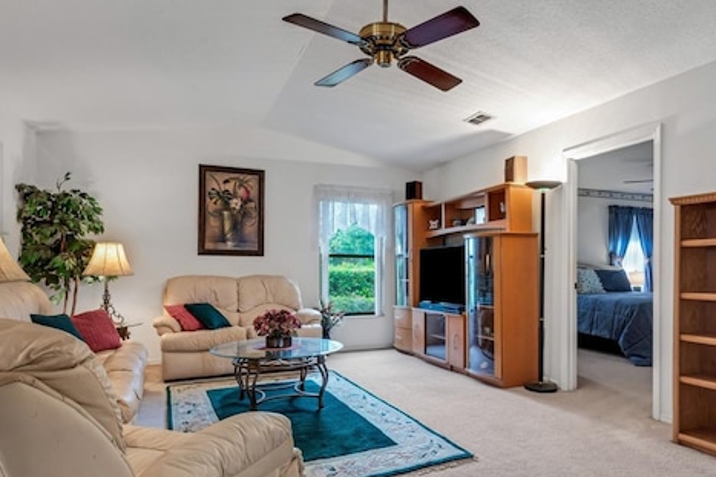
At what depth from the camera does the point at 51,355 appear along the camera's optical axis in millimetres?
1040

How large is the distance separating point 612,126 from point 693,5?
1.33m

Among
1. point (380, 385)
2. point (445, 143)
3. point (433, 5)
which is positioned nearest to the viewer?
point (433, 5)

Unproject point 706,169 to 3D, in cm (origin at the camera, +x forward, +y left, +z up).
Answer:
(318, -231, 46)

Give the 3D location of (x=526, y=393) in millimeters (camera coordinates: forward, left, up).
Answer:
(4283, -1478, -1354)

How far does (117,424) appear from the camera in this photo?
1.23 metres

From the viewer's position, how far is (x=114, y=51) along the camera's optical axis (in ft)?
12.3

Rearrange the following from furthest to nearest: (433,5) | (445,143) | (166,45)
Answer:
(445,143)
(166,45)
(433,5)

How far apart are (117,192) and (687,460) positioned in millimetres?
5801

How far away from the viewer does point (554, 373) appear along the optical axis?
451 centimetres

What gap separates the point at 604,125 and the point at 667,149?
2.15ft

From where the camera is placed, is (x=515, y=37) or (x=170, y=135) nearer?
(x=515, y=37)

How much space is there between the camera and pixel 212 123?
6116 millimetres

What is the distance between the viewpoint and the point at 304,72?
14.8ft

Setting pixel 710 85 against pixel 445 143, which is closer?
pixel 710 85

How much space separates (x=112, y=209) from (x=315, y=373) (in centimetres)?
287

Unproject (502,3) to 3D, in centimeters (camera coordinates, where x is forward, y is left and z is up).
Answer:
(301, -87, 140)

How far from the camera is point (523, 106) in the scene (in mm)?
4385

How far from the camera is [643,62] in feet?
11.0

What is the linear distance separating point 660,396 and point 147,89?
486 cm

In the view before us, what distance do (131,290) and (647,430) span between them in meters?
5.20

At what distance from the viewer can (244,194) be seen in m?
6.31
